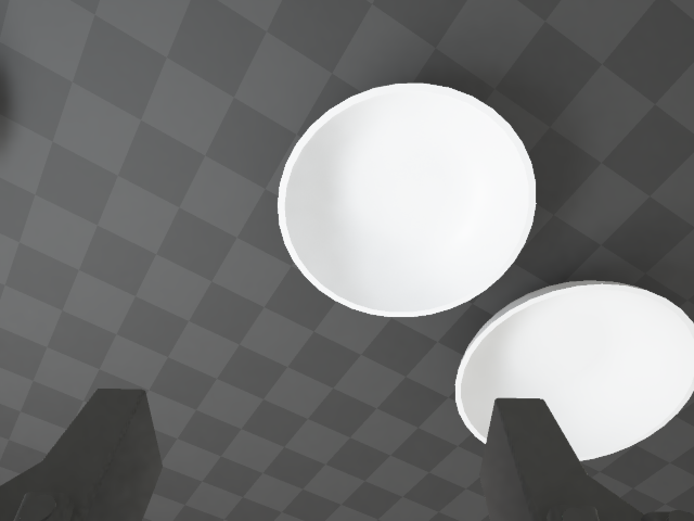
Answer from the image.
- Which object lies further away from the lens, pixel [80, 384] or the bowl at [407, 200]?
- Pixel [80, 384]
- Which object lies further away from the lens, pixel [318, 480] or pixel [310, 65]?
- Pixel [318, 480]
- Which object lies further away from the lens, pixel [476, 433] or pixel [277, 480]?
- Pixel [277, 480]
- Which object lies further away from the lens, pixel [419, 380] or pixel [677, 194]?
- Pixel [419, 380]
